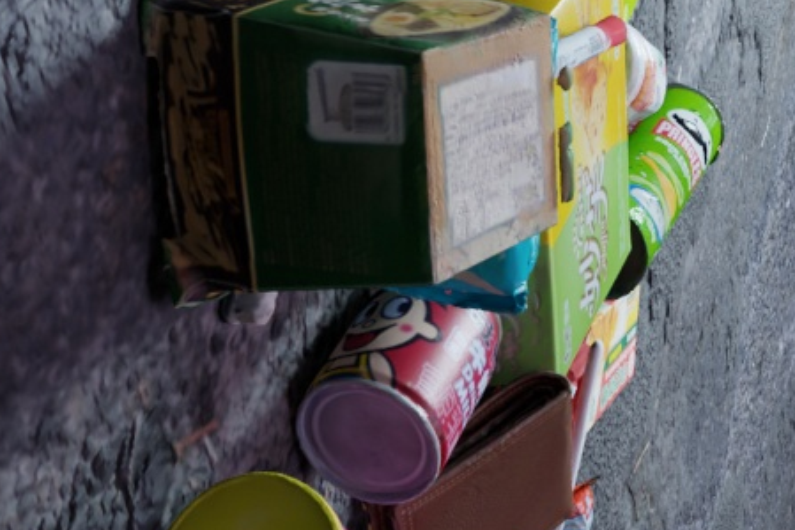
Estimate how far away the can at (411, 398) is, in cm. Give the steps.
Opposite edges: (456, 307), (353, 498)
Actual size: about 9.6 cm
Size in the image = sqrt((456 - 353)^2 + (498 - 307)^2) = 217 px
Focal length: about 1620 px
Distance = focal length * actual size / size in the image = 1620 * 9.6 / 217 = 71.7 cm
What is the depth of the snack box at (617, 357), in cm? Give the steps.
Opposite edges: (642, 287), (596, 419)
Actual size: about 9.7 cm
Size in the image = sqrt((642 - 596)^2 + (419 - 287)^2) = 140 px
Distance = focal length * actual size / size in the image = 1620 * 9.7 / 140 = 112.2 cm
